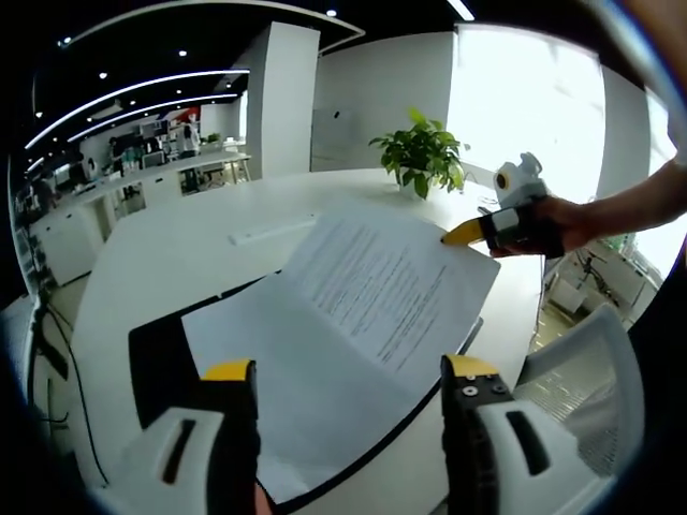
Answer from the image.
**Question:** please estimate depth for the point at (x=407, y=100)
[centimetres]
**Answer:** 225.4 cm, roughly.

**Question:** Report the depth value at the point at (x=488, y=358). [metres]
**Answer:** I'd say 0.254 m.

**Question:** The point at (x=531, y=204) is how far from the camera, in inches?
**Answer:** It's about 8.0 in away.

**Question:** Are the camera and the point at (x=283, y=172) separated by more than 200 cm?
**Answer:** yes

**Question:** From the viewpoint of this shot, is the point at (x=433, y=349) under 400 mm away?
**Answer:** yes

